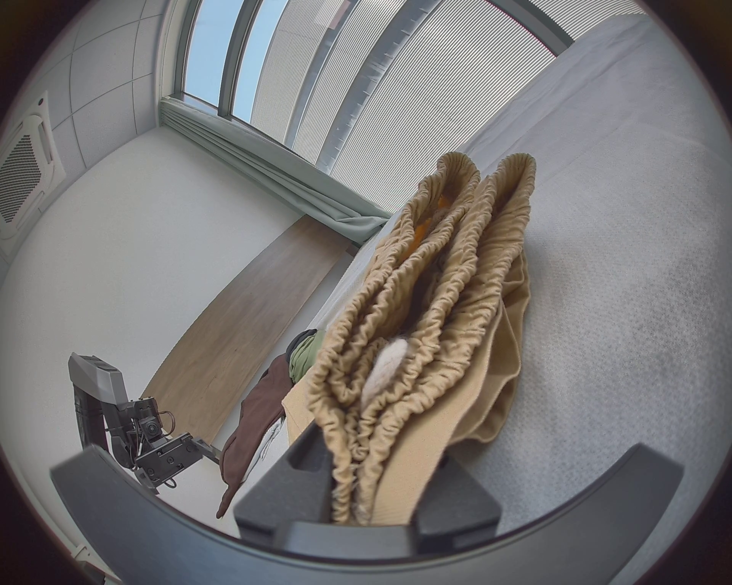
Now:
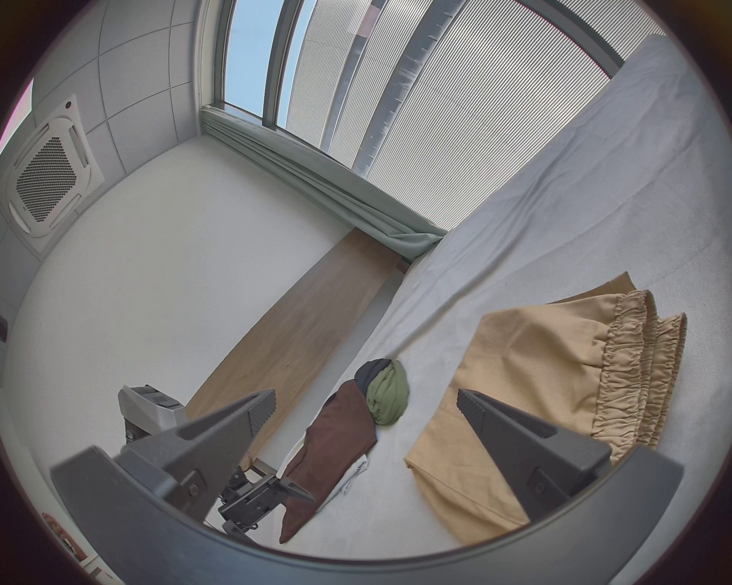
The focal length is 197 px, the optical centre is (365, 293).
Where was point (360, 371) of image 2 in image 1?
[291, 344]
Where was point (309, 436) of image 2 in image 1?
[242, 408]
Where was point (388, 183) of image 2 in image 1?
[336, 168]
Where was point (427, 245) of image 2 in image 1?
[373, 228]
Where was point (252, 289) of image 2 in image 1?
[202, 277]
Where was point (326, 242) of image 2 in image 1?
[276, 228]
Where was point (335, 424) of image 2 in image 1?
[262, 394]
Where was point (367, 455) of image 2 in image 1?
[282, 418]
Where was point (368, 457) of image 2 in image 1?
[282, 421]
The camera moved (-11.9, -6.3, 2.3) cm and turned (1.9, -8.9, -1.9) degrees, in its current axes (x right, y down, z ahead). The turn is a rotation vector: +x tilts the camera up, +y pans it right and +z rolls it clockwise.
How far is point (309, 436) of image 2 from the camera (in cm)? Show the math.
Match in image 1: (242, 408)
Lens distortion: too large to triangulate
Estimated depth ≈ 43.3 cm
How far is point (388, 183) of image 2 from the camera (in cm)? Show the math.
Match in image 1: (336, 168)
Lens distortion: too large to triangulate
Estimated depth ≈ 107.3 cm
